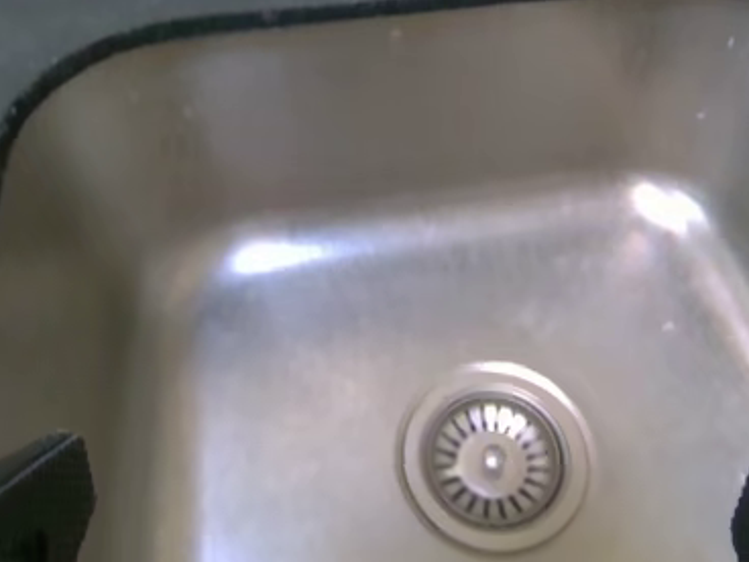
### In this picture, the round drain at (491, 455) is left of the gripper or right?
right

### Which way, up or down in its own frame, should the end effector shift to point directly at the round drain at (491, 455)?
down

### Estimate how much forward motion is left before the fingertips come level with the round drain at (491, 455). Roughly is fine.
8 inches

